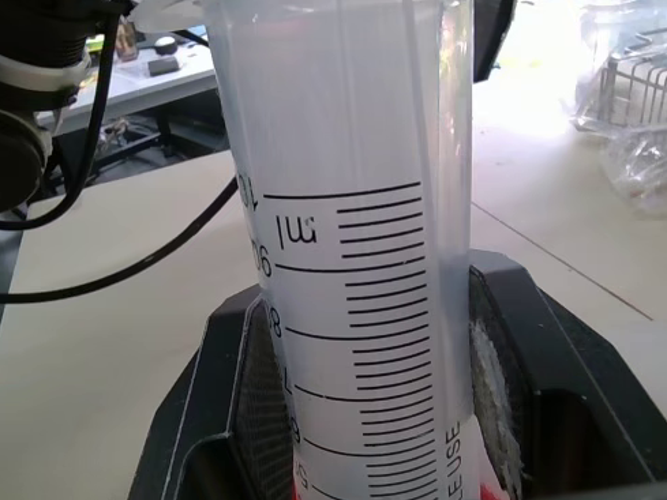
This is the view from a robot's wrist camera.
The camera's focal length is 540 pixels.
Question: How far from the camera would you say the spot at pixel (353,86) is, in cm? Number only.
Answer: 6.7

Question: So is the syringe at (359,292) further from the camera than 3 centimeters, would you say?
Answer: Yep

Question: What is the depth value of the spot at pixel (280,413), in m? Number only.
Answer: 0.085

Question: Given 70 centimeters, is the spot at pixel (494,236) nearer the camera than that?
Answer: Yep

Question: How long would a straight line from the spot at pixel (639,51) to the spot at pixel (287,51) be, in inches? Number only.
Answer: 19.8

